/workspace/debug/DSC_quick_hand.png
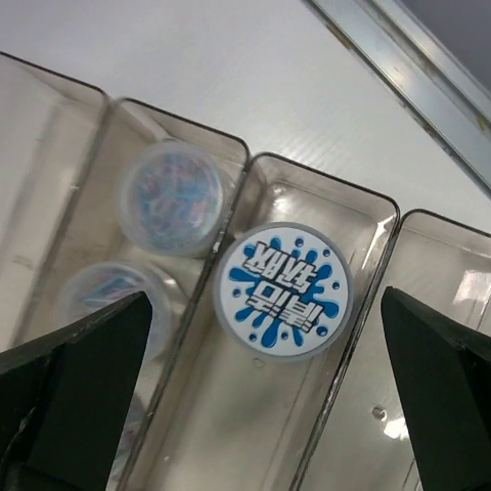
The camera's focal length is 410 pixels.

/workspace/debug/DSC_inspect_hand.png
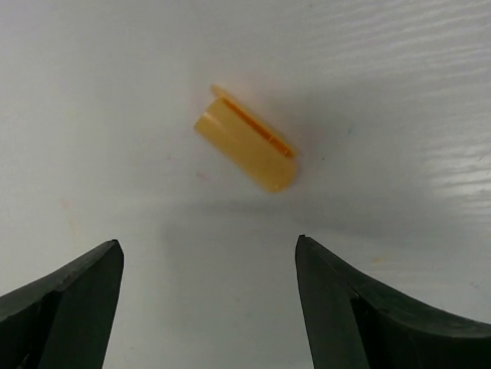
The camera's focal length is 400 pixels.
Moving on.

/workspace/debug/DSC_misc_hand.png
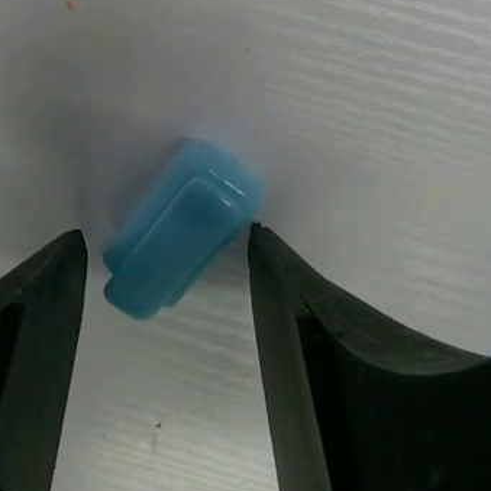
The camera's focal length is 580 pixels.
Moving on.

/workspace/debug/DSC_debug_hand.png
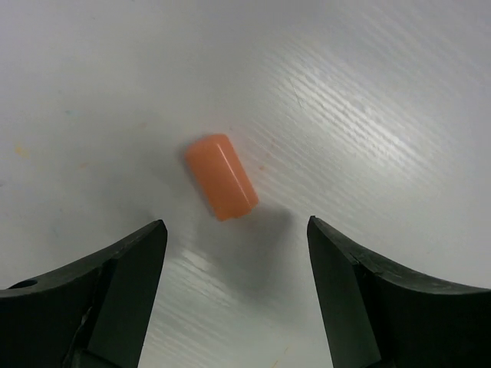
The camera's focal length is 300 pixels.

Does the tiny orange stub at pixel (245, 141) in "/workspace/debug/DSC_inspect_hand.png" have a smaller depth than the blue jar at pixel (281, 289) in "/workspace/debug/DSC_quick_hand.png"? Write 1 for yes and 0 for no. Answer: 1
